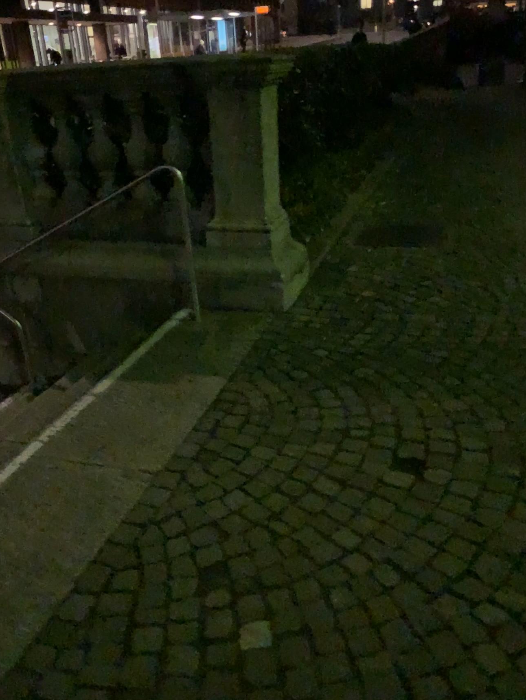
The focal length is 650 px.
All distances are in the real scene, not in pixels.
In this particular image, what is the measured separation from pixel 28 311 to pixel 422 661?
368 centimetres

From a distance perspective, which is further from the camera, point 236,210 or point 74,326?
point 74,326

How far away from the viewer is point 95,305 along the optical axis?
14.3ft

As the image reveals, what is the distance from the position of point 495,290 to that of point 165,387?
85.6 inches

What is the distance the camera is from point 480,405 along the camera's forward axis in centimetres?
278

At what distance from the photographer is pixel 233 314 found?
3.95m

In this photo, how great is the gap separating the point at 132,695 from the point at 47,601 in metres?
0.45

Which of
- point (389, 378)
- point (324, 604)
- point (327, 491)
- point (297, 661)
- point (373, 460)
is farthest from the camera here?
point (389, 378)

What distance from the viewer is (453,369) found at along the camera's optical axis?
3114 mm

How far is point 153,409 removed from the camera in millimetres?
2942

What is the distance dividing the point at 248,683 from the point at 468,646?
0.57m

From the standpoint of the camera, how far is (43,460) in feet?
8.57

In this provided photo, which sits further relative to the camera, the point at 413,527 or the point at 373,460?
the point at 373,460

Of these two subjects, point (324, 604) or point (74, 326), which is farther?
point (74, 326)

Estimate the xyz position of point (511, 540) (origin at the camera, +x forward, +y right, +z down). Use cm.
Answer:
(203, 77, 59)

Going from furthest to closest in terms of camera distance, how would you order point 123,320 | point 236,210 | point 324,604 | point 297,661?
point 123,320 > point 236,210 > point 324,604 > point 297,661

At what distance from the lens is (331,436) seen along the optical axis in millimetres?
2665

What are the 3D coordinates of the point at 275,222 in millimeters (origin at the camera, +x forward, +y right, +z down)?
(3920, 79, -772)

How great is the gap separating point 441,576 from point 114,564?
3.29 feet

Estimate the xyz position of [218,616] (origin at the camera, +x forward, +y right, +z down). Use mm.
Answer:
(1842, -128, 761)

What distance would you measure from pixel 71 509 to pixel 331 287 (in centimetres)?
251

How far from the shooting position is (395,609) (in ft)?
5.95

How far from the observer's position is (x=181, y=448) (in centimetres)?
264
